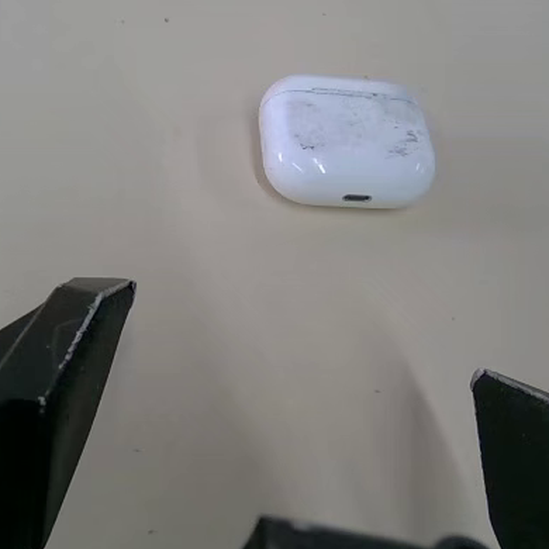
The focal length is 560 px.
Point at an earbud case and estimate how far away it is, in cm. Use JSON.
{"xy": [345, 140], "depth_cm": 13.9}
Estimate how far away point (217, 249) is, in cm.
13.9
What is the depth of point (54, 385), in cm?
6.4
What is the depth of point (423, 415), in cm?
12.5
